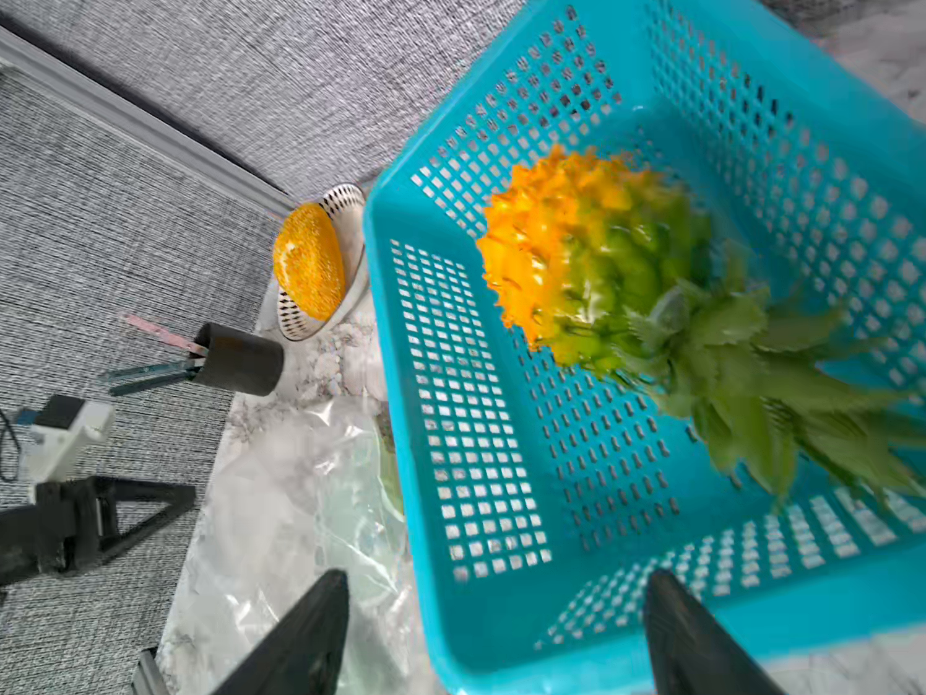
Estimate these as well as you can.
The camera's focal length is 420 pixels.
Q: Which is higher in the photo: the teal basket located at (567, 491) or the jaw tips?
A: the teal basket located at (567, 491)
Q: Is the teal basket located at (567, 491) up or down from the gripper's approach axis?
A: down
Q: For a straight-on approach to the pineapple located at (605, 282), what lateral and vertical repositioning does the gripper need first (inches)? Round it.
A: right: 2 inches, then up: 1 inch
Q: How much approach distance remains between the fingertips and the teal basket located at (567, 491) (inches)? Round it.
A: 7 inches
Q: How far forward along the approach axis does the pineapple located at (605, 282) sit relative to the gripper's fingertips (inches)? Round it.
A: 5 inches
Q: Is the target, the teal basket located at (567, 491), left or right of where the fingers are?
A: right
